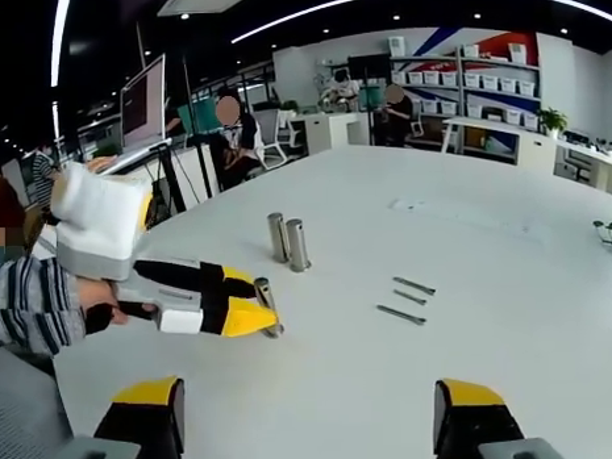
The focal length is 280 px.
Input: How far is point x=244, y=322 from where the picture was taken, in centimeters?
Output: approx. 20.6 cm
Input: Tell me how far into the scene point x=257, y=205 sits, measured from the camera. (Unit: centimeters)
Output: approx. 59.4 cm
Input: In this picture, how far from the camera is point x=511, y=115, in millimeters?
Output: approx. 3482 mm
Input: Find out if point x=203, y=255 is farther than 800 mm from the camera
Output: nope
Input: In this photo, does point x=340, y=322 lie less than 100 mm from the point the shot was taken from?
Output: nope
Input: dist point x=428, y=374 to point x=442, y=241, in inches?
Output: approx. 9.2 in
